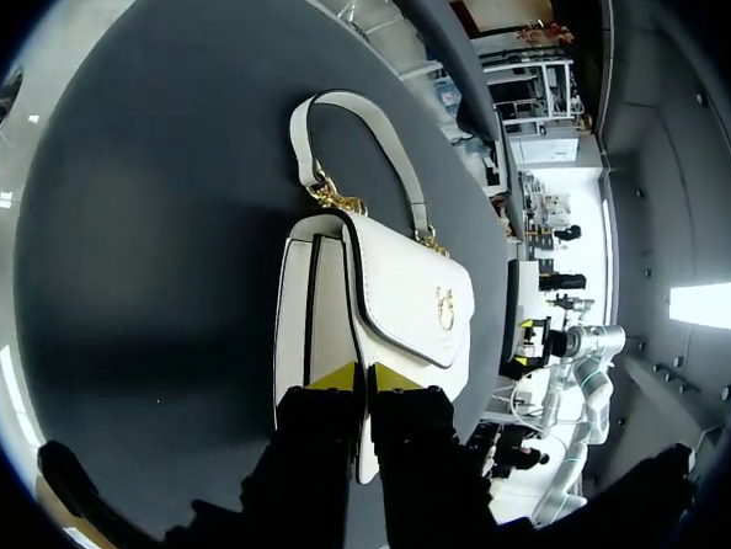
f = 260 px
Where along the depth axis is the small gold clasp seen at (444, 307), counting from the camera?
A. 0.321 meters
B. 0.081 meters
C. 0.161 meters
C.
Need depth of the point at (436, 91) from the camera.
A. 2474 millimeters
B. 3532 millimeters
A.
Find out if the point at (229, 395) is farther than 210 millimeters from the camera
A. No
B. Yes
A.
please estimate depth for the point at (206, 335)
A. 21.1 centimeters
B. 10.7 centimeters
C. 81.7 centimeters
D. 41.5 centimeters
B.
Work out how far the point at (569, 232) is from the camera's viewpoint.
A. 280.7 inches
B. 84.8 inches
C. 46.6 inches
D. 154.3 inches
D.
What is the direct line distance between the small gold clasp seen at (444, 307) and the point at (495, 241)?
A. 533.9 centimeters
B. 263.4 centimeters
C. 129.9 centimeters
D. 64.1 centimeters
D.
